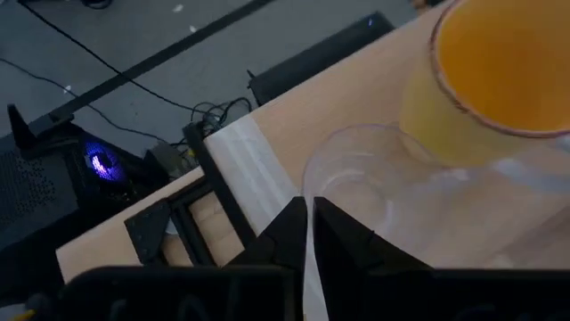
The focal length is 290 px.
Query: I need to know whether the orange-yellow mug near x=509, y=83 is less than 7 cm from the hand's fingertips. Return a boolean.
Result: False
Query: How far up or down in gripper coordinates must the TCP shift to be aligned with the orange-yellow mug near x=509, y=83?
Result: 4.3 cm up
